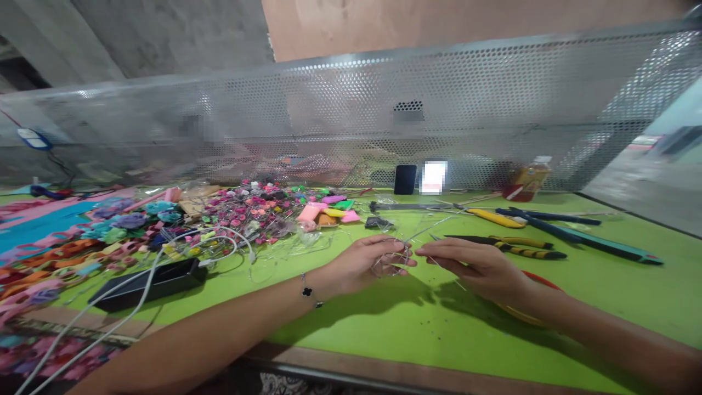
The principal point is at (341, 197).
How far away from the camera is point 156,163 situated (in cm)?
124.5

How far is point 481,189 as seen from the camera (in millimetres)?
668

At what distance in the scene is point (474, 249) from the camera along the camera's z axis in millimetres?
215

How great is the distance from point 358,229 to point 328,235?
0.08m

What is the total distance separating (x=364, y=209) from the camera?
1.824ft

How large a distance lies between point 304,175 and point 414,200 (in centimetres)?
52.7

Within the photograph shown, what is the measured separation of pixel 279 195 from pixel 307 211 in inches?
4.45

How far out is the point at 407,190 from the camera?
64.6cm

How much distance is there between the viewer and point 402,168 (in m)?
0.62

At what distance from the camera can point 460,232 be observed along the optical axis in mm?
431

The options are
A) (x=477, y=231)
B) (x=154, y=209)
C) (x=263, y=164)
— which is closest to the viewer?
(x=477, y=231)

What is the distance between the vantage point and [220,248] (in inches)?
16.24

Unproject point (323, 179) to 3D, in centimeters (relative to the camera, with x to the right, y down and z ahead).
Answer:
(-9.0, -12.3, 88.1)

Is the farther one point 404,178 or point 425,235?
point 404,178

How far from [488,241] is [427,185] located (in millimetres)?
313

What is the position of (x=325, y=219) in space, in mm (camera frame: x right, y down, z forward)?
(-44, 83, 488)

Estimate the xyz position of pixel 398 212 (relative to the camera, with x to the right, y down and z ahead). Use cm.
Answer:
(17.8, 6.2, 54.3)

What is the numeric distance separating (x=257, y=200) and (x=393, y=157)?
2.544 feet

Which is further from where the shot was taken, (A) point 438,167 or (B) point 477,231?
(A) point 438,167

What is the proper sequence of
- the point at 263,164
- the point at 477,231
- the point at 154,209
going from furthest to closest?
the point at 263,164 → the point at 154,209 → the point at 477,231

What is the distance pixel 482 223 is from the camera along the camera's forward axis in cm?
46.4

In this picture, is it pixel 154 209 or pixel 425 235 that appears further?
pixel 154 209

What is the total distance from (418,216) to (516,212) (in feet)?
0.89
